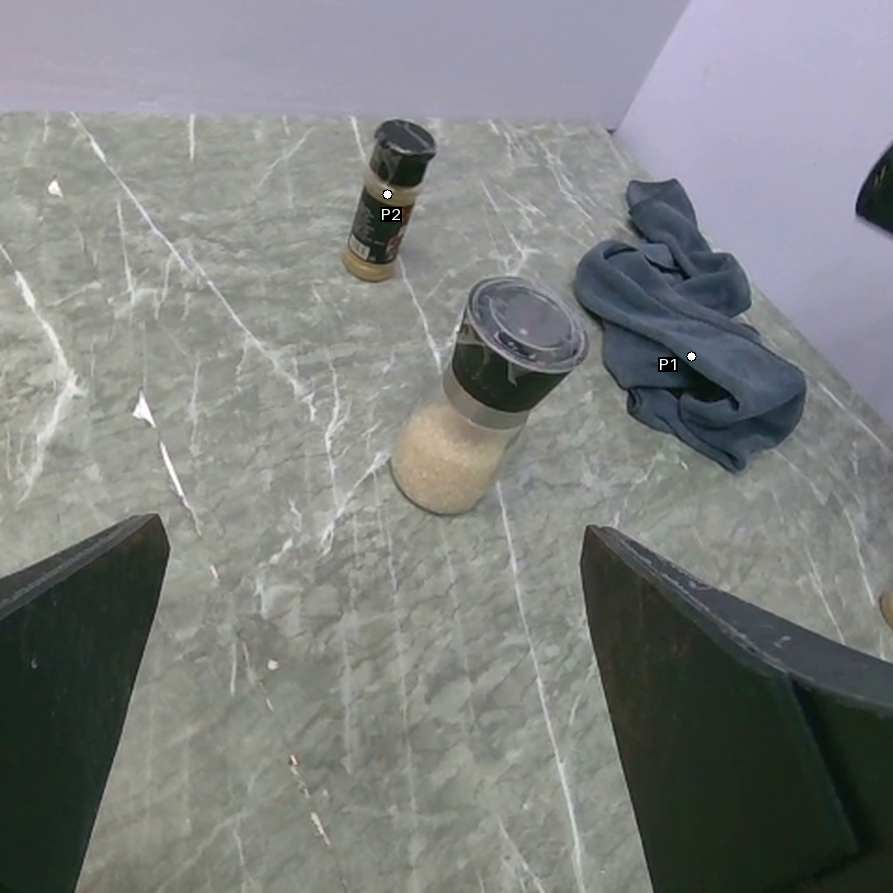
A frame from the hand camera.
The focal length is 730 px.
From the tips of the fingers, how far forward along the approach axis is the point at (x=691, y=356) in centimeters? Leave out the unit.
29.8
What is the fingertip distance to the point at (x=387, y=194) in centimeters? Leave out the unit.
37.4
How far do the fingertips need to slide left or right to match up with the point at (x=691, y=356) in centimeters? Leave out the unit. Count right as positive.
20.6
